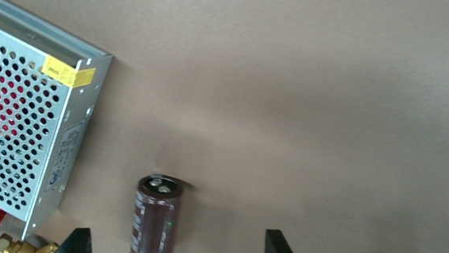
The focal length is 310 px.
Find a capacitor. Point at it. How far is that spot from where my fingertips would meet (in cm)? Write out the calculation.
Where the fingertips would meet: pixel (177, 247), depth ~ 16.4 cm
Capacitor: pixel (158, 191), depth ~ 19.4 cm
Forward = object depth - fingertip depth = 19.4 - 16.4 = 3.0 cm
Right of the fingertips ~ -1.4 cm
Down from the fingertips ~ -2.4 cm
Straight-line distance = sqrt(forward**2 + right**2 + down**2) = sqrt(3.0**2 + (-1.4)**2 + (-2.4)**2) = 4.1 cm
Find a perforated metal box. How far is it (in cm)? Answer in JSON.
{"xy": [13, 118], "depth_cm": 17.6}
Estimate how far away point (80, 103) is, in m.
0.18
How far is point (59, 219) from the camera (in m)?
0.24
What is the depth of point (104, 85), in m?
0.20
